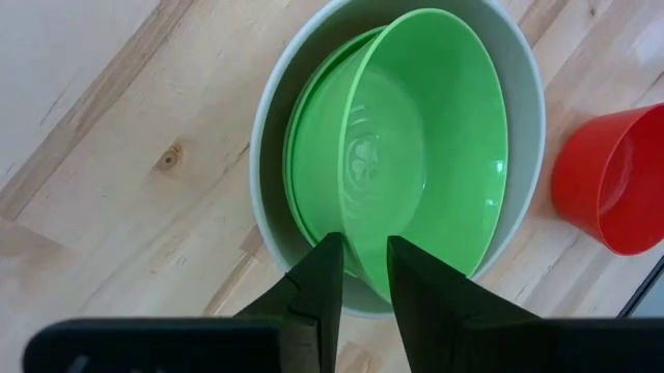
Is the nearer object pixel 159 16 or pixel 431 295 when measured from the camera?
pixel 431 295

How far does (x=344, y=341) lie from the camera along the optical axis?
0.809 ft

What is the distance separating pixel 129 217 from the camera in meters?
0.179

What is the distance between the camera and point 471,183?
166 mm

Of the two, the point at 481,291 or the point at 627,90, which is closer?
the point at 481,291

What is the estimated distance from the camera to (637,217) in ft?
0.956

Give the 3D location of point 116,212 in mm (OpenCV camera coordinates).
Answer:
(-115, 12, 176)

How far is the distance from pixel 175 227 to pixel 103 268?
4.3cm

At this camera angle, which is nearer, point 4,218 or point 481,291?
point 481,291

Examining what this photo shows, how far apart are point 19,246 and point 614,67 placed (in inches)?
16.66

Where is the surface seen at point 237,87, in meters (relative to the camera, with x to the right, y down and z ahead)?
(-0.053, -0.056, 0.182)

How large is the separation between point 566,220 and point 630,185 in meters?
0.082

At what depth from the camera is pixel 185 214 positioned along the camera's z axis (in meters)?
0.188

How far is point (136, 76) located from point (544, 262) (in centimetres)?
34.2

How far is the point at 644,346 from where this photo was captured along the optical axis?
0.036 meters

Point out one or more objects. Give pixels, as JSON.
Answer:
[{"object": "tilted green bowl", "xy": [415, 155]}]

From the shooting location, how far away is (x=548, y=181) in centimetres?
28.0

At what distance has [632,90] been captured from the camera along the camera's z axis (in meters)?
0.288
